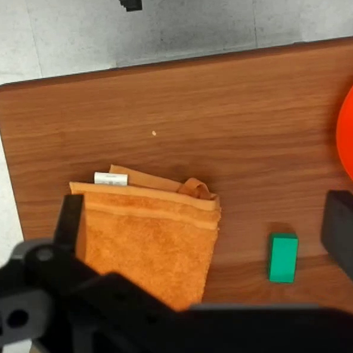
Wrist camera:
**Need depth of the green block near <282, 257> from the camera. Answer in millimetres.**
about 532 mm

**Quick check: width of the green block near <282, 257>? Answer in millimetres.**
about 35 mm

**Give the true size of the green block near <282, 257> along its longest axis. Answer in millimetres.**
about 66 mm

